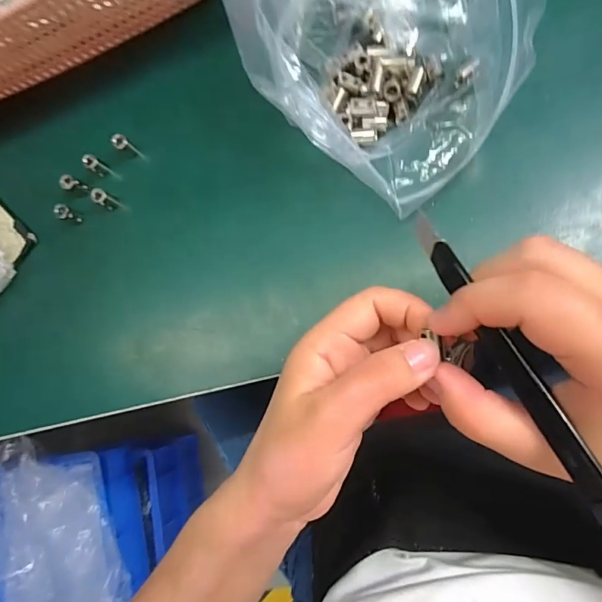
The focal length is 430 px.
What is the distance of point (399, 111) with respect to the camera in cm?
26.5

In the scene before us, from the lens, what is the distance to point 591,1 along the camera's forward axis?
1.384ft

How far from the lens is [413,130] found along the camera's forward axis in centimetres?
26.6

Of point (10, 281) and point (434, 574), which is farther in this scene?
point (10, 281)

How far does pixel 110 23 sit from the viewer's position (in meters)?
0.293

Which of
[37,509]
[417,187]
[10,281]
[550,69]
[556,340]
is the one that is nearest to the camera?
[556,340]

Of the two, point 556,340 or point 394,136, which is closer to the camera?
point 556,340

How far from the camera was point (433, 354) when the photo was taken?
0.562 ft

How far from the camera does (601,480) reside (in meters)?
0.140

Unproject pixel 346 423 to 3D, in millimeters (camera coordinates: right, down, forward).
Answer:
(18, 47, 162)

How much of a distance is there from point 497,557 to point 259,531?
0.666 feet

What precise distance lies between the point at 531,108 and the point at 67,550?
3.047ft

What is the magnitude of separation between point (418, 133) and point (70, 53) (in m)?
0.234

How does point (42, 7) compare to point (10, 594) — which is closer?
point (42, 7)

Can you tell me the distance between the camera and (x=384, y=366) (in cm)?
16.4

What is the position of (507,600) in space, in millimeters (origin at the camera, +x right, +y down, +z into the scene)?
(130, 188, 254)

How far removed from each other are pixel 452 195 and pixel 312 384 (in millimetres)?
503

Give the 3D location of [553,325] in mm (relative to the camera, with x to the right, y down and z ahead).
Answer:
(83, 8, 138)

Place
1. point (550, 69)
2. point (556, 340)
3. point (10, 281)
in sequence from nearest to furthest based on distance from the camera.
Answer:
point (556, 340), point (10, 281), point (550, 69)

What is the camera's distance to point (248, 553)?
19.2 centimetres

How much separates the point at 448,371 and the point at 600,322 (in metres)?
0.058

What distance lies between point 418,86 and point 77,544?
0.824 meters

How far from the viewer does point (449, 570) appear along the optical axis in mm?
279
